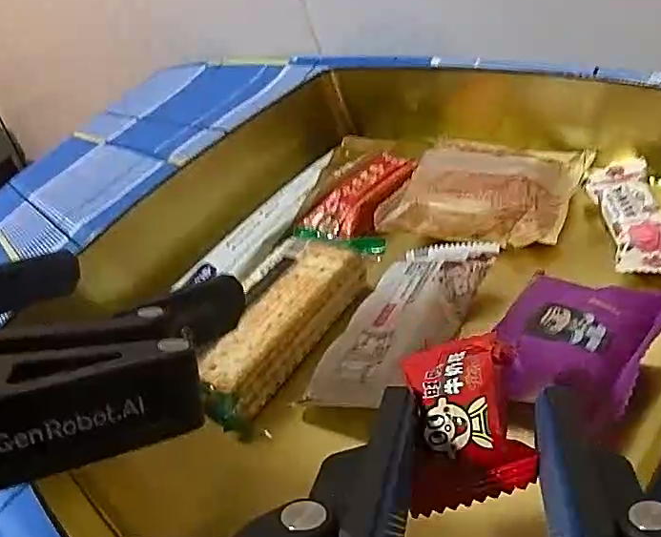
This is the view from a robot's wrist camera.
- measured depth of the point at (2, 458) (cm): 10.0
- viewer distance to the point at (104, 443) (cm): 11.4
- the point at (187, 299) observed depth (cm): 16.9
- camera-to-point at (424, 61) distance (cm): 45.9
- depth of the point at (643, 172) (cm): 23.5
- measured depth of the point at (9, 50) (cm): 150.4
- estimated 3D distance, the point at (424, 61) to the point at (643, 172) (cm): 26.7
